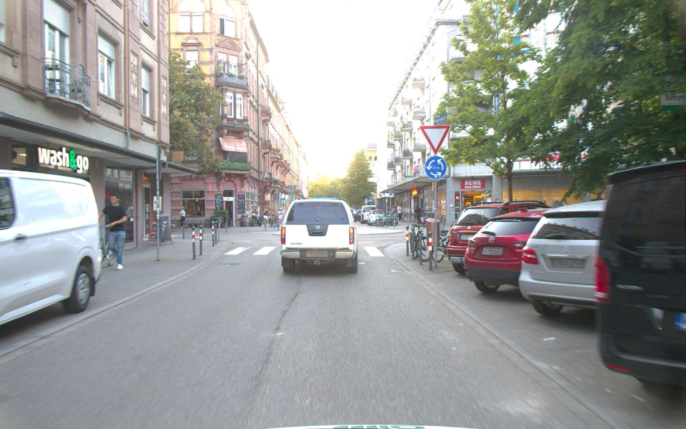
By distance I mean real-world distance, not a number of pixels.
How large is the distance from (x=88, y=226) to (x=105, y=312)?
4.15 ft

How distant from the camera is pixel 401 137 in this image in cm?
6633

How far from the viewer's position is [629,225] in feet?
14.4

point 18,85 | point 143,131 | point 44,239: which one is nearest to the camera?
point 44,239

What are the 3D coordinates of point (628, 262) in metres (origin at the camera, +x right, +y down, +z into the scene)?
(2.14, 0.38, 4.40)

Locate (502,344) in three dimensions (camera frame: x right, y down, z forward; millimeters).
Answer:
(1784, 1473, 6682)

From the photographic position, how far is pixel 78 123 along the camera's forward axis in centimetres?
1731

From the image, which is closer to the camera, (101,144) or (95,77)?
(101,144)

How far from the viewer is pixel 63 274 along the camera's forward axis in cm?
779

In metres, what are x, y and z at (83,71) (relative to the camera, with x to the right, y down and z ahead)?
(-8.14, -4.08, 17.71)

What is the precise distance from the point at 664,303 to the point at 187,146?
40.2 metres

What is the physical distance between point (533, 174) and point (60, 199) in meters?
36.3

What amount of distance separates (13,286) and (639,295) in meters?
6.40

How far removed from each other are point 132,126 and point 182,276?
1048 cm

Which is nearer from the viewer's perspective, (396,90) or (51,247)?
(51,247)

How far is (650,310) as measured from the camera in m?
4.33

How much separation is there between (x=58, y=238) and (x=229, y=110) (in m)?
48.0

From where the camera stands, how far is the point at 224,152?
4969 cm

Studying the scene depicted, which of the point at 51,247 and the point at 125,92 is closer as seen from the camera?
the point at 51,247

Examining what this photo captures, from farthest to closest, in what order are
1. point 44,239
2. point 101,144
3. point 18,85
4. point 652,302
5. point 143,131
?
1. point 143,131
2. point 101,144
3. point 18,85
4. point 44,239
5. point 652,302

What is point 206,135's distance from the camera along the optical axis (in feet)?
158

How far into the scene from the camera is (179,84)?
1622 inches

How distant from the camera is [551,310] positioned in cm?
818
